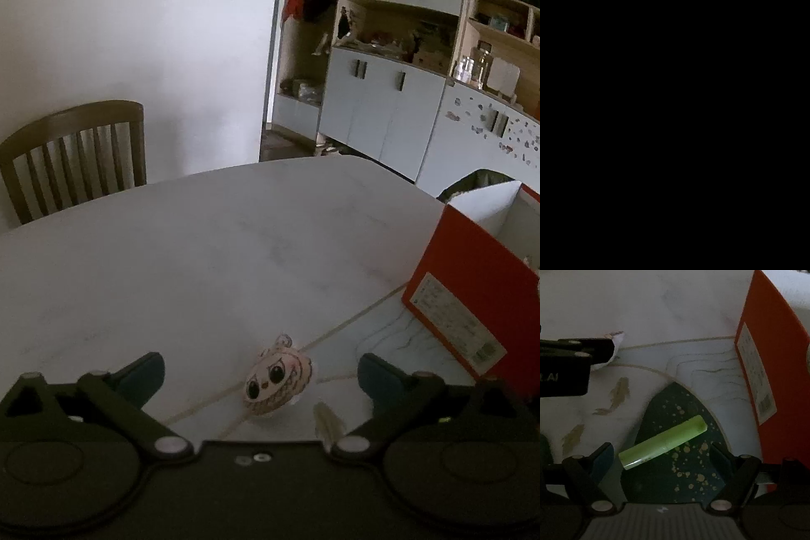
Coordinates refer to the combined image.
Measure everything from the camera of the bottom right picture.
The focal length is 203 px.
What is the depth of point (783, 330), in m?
0.125
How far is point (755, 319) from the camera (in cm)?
16.6
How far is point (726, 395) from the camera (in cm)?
19.5
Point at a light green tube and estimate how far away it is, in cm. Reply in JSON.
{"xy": [664, 442], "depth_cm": 17.2}
